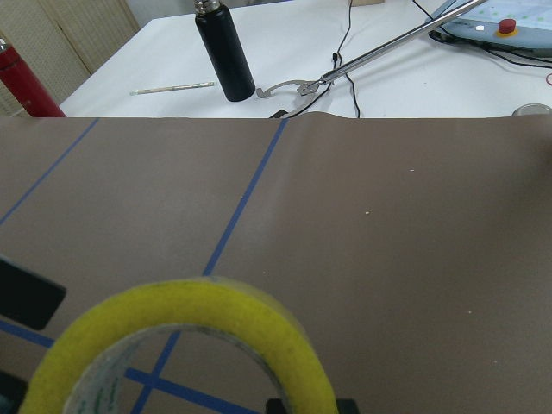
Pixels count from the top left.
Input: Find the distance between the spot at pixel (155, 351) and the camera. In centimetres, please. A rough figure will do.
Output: The depth is 40 cm.
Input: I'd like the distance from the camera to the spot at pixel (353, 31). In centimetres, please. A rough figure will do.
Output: Depth: 96 cm.
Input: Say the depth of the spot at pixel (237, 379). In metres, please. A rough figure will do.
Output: Close to 0.36 m.
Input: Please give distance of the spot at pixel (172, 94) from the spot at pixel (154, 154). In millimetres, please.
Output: It comes to 412 mm.
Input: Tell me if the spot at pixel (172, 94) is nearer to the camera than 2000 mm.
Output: Yes
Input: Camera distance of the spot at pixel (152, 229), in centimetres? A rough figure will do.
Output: About 52 cm.
